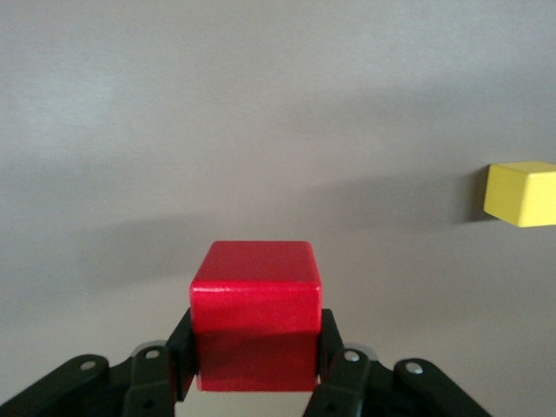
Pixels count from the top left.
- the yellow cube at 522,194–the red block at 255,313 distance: 10.9 inches
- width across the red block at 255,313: 2.0 inches
